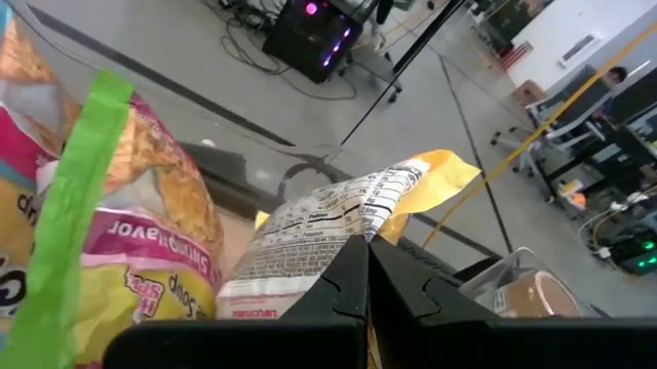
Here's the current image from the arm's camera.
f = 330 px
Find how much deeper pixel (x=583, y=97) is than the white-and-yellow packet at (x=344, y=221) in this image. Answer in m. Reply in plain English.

Behind the white-and-yellow packet at (x=344, y=221), at a greater camera distance, sits pixel (x=583, y=97), by 3.02 m.

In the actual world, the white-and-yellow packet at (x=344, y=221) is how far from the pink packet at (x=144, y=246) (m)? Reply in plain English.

The white-and-yellow packet at (x=344, y=221) and the pink packet at (x=144, y=246) sit about 0.07 m from each other.

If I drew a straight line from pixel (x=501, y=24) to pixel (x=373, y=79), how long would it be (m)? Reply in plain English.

The segment joining pixel (x=501, y=24) and pixel (x=373, y=79) has a length of 4.12 m.

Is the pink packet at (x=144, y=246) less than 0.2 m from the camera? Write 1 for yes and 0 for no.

1

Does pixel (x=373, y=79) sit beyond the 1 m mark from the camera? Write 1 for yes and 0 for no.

1

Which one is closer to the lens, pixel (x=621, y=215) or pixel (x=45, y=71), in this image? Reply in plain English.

Out of pixel (x=621, y=215) and pixel (x=45, y=71), closest to the camera is pixel (x=45, y=71).

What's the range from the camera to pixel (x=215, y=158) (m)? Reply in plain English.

Judging by eye, pixel (x=215, y=158) is 0.27 m from the camera.

